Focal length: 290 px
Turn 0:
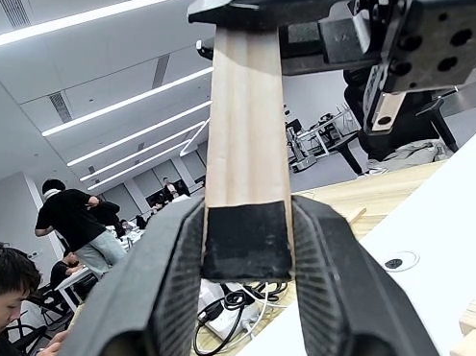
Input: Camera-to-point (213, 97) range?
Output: about 12.3 cm
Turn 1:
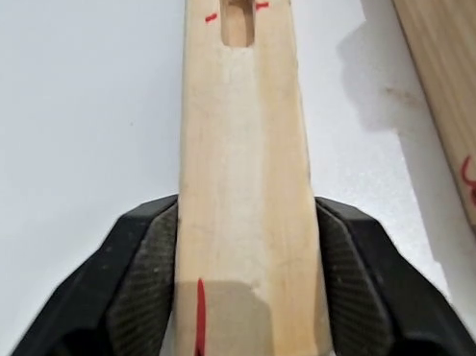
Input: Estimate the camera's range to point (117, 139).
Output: about 11.4 cm
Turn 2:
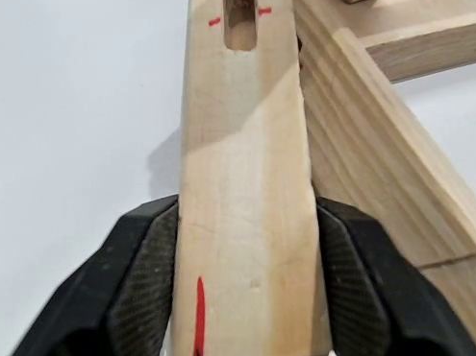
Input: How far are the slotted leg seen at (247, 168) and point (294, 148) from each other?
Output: about 1.6 cm
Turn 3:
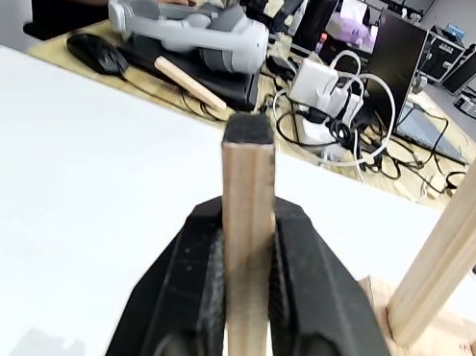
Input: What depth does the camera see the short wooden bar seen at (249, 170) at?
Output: about 6.3 cm
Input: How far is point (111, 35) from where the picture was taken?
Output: about 56.2 cm
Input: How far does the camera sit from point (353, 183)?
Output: about 46.4 cm
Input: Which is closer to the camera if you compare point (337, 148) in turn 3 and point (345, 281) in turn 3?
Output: point (345, 281) in turn 3
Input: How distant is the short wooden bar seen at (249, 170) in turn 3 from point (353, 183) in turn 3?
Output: about 44.1 cm
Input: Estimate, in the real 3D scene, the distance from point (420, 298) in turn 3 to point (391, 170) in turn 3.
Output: about 42.1 cm
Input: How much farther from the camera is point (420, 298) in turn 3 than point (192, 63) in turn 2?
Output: 10.7 cm
